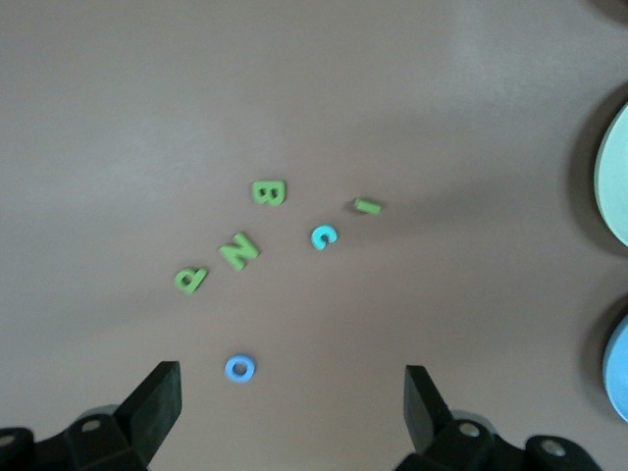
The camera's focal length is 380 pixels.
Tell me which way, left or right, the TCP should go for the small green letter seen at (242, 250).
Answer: left
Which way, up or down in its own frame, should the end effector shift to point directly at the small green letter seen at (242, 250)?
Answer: up
